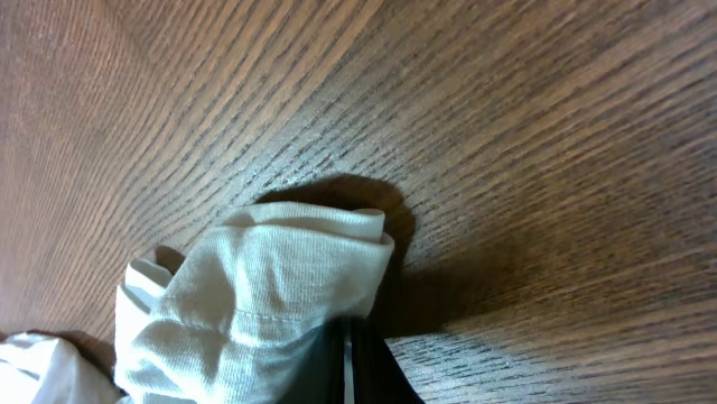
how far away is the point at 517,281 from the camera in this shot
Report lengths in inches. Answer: 3.0
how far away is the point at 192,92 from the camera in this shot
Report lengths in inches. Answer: 4.0
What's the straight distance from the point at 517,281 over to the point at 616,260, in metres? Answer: 0.018
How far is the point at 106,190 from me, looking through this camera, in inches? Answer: 5.6
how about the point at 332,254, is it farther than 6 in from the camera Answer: no
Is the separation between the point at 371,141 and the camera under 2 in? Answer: no
